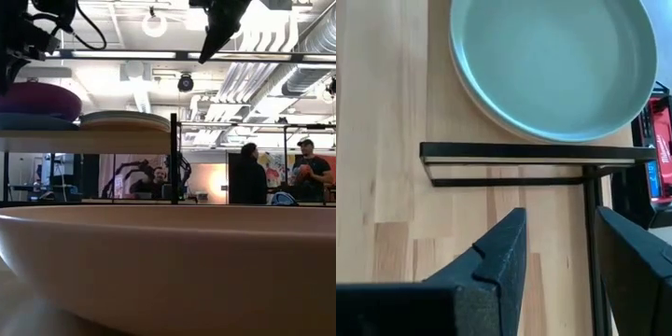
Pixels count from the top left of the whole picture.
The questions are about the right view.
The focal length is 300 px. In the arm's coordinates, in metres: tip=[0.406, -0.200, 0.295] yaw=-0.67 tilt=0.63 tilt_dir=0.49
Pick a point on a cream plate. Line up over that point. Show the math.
Cream plate: pixel (475, 93)
Where the gripper would land: (477, 230)
Gap right in the picture ≈ -0.025 m
Gap up in the picture ≈ 0.100 m
Picture right, in the arm's axes = (cos(yaw), sin(yaw)) = (cos(-0.67), sin(-0.67)) = (0.784, -0.621)
Picture up, in the arm's axes = (-sin(yaw), cos(yaw)) = (0.621, 0.784)
Move = gap right × picture right + gap up × picture up = -0.025 × (0.784, -0.621) + 0.100 × (0.621, 0.784) = (0.042, 0.094) m
Goal = tip + move = (0.406, -0.200) + (0.042, 0.094) = (0.448, -0.106) m
Distance to move = √(0.042² + 0.094²) = 0.103 m
Already lined up (within 0.02 m)? 0.103 ≥ 0.02, so no
